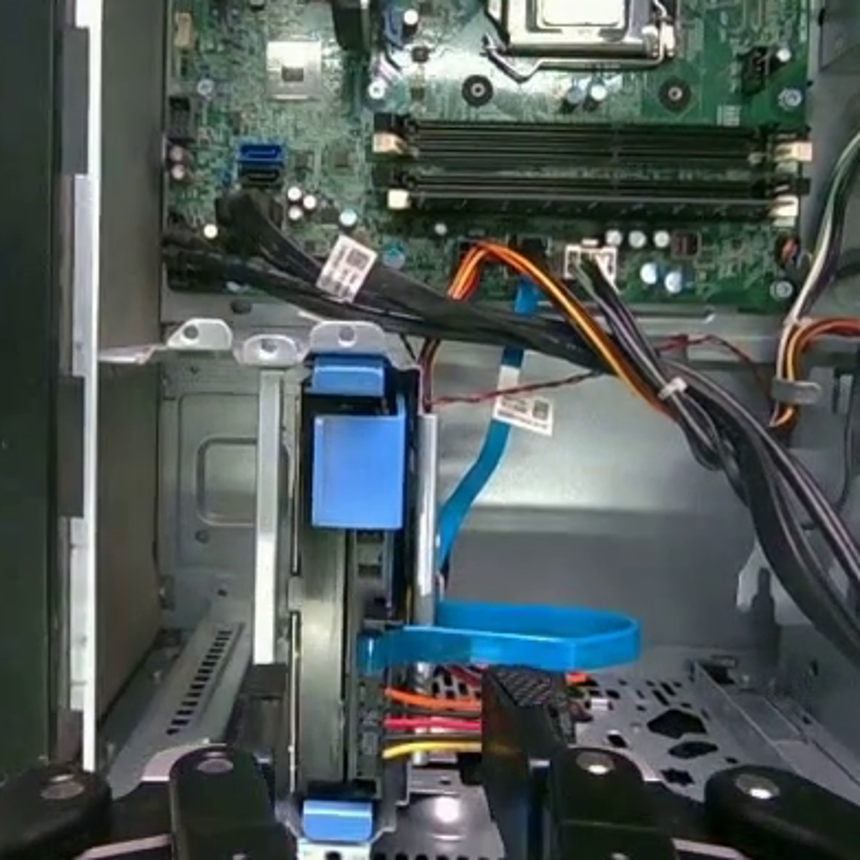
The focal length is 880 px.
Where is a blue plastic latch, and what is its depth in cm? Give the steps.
Position in the image: (326, 819)
Edge pixels: (302, 821), (372, 821)
Apparent size = 372 - 302 = 70 px
True size ≈ 1.7 cm
Distance from the camera = focal length · true size / apparent size = 880 · 1.7 / 70 = 21.4 cm
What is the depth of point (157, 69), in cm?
32.8
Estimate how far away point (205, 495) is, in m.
0.361
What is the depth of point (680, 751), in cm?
29.3
